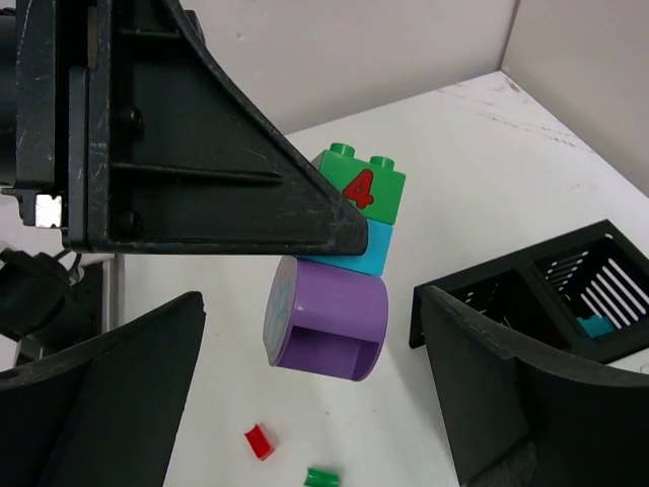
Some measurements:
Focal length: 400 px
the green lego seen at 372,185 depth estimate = 0.141 m
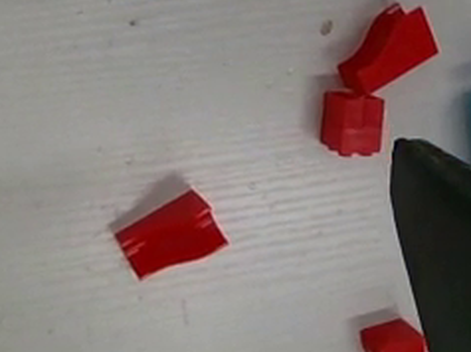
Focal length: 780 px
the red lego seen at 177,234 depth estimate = 0.262 m
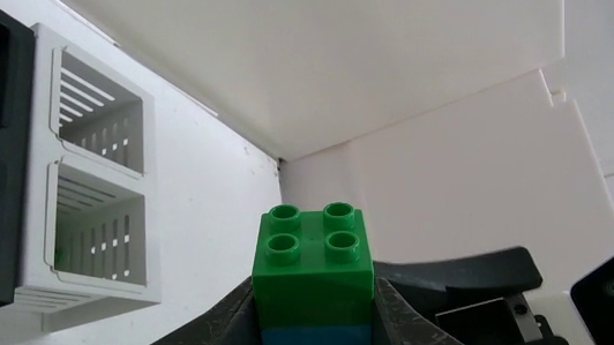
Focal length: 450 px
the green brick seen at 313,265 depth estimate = 0.117 m
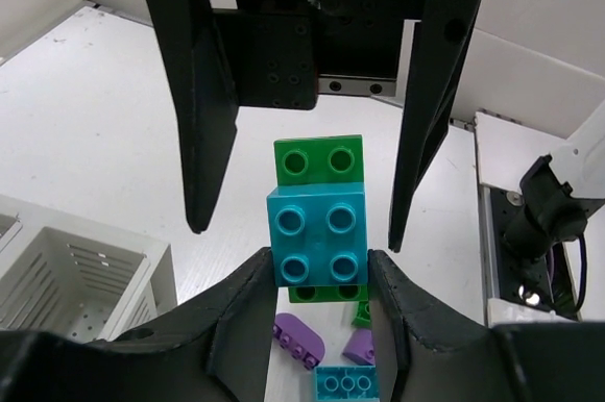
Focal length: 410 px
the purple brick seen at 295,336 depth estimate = 0.392 m
